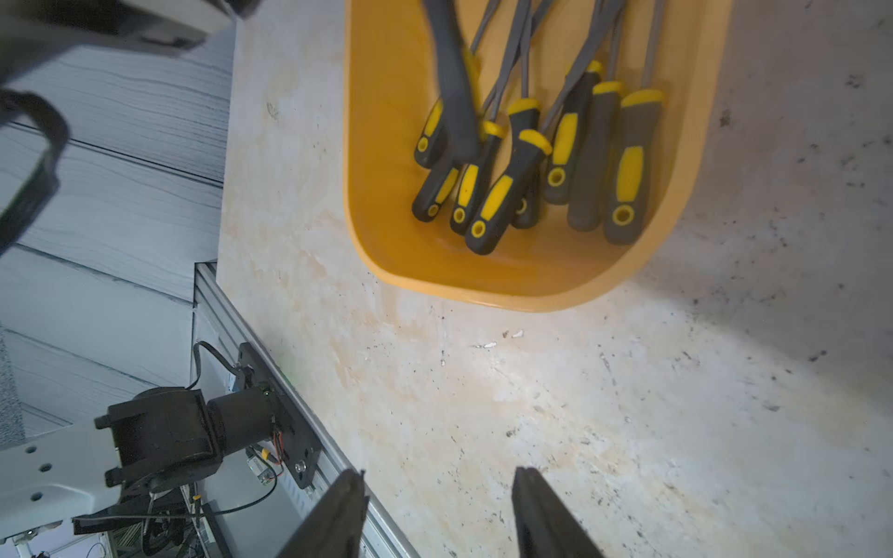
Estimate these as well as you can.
tip-to-handles near (628, 164) offset = right: 82 mm, up: 73 mm, forward: 86 mm
